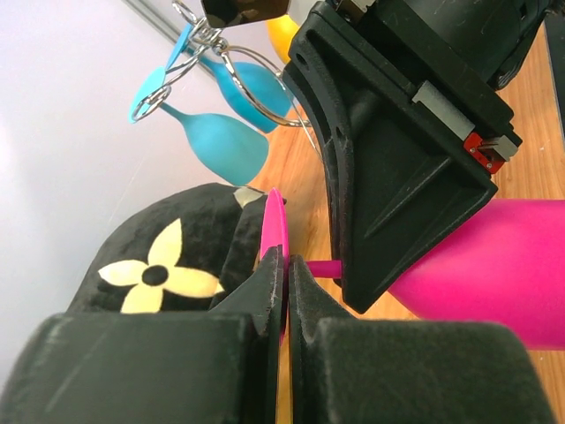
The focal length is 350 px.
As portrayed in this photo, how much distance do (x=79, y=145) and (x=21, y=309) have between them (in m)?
0.33

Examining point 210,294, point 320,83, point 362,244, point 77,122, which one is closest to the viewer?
point 320,83

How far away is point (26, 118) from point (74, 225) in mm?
221

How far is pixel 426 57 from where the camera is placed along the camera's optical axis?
0.402 feet

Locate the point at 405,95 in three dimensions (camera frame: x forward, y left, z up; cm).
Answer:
(12.9, -4.4, 4.5)

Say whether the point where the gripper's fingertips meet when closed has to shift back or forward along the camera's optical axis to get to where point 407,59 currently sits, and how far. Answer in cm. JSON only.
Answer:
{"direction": "back", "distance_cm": 2.1}

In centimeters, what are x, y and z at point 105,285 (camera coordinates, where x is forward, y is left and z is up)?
(46.5, 24.8, -9.6)

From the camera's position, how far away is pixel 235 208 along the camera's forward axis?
504mm

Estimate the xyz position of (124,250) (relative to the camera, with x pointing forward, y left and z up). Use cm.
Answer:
(49.6, 23.6, -5.1)

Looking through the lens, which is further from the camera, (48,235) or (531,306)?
(48,235)

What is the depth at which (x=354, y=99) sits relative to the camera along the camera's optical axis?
0.442ft

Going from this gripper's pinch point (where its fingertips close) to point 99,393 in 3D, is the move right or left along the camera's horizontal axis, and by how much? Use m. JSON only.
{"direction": "left", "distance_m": 0.016}

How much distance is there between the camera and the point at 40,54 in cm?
68.7

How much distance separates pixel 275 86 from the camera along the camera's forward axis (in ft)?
1.61

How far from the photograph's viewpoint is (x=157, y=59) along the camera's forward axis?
868 mm

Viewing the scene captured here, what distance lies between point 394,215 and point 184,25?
3.004 ft

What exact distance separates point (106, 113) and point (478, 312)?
2.689 feet

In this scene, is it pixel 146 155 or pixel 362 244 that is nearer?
pixel 362 244

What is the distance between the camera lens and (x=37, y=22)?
0.69m

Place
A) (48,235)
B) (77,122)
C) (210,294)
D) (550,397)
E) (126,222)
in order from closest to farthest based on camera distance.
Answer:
(550,397), (210,294), (126,222), (48,235), (77,122)

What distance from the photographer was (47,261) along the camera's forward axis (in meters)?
0.63

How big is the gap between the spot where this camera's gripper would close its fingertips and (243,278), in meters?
0.33

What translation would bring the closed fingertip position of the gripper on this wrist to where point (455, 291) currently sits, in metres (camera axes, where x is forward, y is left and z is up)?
(0.004, -0.076, -0.015)

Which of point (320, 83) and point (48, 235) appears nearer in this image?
point (320, 83)

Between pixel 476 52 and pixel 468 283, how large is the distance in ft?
0.32

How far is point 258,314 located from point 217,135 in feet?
1.29

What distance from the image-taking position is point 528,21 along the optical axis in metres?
0.14
